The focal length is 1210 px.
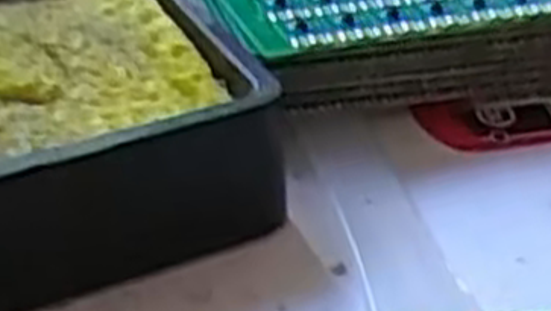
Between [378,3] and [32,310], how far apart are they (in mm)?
80

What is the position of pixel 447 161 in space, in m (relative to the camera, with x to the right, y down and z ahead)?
(0.030, 0.001, 0.211)

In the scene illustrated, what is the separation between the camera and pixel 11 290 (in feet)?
0.565

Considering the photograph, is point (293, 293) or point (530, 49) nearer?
point (293, 293)

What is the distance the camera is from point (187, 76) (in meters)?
0.193

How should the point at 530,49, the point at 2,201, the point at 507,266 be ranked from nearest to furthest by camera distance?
the point at 2,201
the point at 507,266
the point at 530,49

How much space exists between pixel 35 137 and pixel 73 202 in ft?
0.051

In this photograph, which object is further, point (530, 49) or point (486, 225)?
point (530, 49)

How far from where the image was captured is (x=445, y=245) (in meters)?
0.190

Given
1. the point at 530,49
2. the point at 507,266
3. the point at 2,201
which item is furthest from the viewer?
the point at 530,49

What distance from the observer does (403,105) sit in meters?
0.217

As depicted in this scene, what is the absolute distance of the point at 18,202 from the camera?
6.51 inches

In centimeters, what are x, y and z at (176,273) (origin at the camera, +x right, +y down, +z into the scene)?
(-1.5, 1.8, 18.4)

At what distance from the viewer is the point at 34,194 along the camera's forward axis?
0.544 feet

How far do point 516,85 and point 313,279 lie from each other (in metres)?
0.063

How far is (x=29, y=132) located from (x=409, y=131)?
0.228 feet

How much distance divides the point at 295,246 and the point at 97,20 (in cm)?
5.4

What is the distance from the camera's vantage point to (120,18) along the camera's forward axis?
0.675ft

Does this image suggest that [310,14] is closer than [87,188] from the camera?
No

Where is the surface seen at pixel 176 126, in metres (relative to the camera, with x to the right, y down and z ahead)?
(-0.014, -0.004, 0.173)

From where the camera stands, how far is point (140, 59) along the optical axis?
0.199 metres

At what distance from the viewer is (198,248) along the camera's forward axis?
185 millimetres
